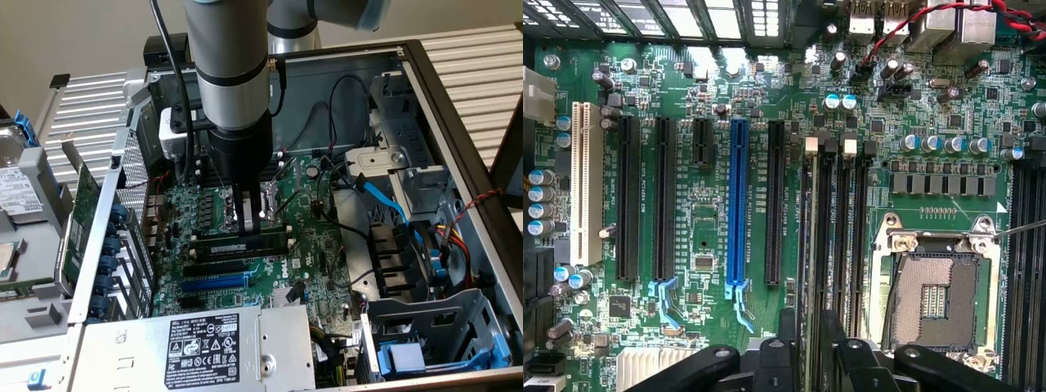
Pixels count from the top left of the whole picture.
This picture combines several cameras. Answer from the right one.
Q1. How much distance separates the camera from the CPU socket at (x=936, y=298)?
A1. 18.8 centimetres

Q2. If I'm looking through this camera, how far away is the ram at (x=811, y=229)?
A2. 18.0 centimetres

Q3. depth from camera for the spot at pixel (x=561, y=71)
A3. 17.8 centimetres

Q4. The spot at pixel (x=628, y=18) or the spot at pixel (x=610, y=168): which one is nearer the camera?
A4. The spot at pixel (x=628, y=18)

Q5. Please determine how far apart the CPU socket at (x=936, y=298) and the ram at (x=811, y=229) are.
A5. 8.5 centimetres

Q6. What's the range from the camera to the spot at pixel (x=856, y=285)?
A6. 18.5 centimetres

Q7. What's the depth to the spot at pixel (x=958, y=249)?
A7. 18.7 centimetres

